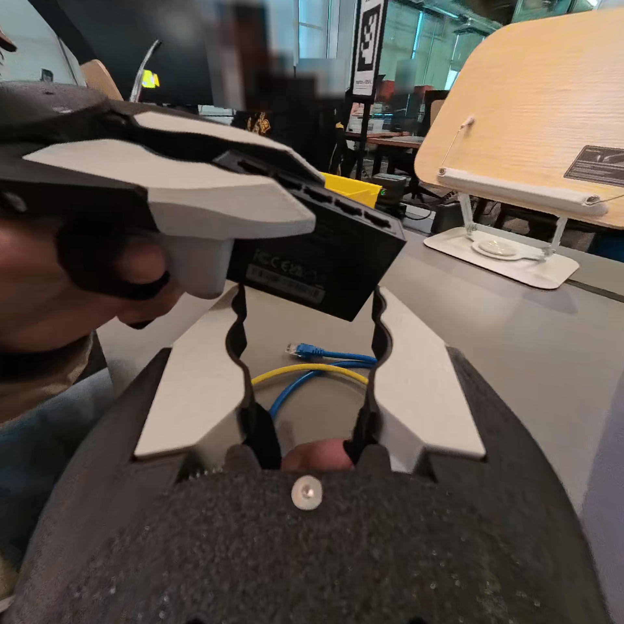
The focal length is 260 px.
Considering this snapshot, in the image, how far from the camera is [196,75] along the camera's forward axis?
9.939 ft

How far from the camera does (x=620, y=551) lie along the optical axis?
0.16 m

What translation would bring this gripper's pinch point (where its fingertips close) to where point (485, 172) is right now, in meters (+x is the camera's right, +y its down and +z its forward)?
(0.263, -0.196, 0.245)

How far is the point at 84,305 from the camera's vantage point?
0.452 feet

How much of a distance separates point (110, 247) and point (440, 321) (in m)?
0.34

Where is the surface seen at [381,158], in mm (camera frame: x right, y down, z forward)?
(748, -1663, 2836)

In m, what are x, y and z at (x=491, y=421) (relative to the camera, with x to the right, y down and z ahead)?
(0.046, 0.028, 0.067)

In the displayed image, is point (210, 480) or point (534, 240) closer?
point (210, 480)

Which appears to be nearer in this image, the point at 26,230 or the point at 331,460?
the point at 26,230

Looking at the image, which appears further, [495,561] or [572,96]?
[572,96]

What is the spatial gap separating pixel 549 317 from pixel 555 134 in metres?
0.24

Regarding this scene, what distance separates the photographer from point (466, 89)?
0.42m

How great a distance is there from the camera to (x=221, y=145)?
11.6 cm

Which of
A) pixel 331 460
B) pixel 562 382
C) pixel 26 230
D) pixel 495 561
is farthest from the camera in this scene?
pixel 562 382

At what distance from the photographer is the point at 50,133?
94 mm

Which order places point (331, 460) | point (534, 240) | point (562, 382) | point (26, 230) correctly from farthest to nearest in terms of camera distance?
point (534, 240), point (562, 382), point (331, 460), point (26, 230)

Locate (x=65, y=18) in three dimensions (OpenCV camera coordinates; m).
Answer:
(-0.720, -0.856, 0.763)

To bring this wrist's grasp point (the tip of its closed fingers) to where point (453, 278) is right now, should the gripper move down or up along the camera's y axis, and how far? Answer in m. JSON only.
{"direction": "up", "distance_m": 0.039}

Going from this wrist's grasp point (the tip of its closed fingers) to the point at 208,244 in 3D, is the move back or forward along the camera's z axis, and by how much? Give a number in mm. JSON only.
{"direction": "back", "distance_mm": 50}

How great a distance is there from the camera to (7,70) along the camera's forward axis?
3026 millimetres

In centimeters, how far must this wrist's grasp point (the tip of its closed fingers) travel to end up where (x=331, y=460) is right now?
13.0

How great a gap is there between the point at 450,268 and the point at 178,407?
475 mm

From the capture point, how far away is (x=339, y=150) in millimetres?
1346

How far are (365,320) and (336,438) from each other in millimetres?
158

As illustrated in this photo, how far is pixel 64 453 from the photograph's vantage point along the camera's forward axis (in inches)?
10.76

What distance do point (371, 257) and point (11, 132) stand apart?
13.5 cm

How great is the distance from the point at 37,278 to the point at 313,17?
673.0 centimetres
